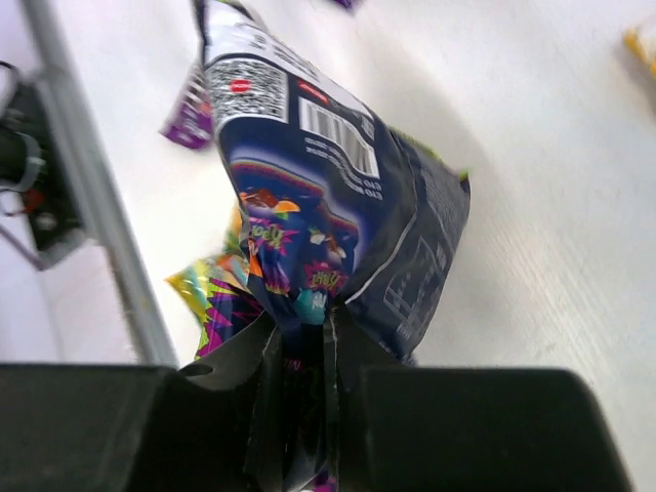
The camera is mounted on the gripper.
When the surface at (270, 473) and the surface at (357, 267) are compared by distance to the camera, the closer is the surface at (270, 473).
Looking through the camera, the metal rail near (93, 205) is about 0.437 meters away.
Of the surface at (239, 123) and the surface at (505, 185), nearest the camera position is the surface at (239, 123).
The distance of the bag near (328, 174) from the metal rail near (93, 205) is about 0.405 meters.
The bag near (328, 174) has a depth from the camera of 0.126 meters.
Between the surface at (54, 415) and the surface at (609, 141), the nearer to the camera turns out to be the surface at (54, 415).
